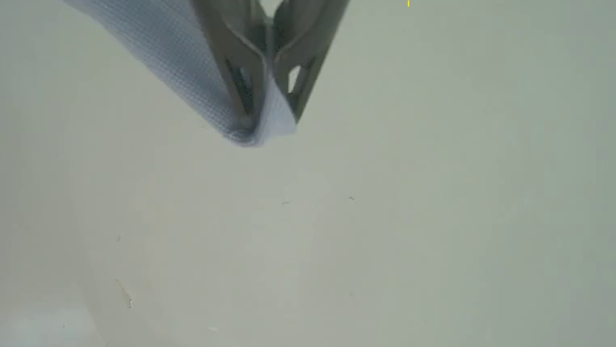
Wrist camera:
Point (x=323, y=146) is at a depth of 477 mm.
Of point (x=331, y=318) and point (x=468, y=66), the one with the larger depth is point (x=331, y=318).
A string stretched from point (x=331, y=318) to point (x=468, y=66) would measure 325 mm.
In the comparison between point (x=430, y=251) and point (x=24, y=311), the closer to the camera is point (x=430, y=251).
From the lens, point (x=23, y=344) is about 603 mm away.
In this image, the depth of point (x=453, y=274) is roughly 458 mm.
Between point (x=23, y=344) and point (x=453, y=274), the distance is 668 mm.
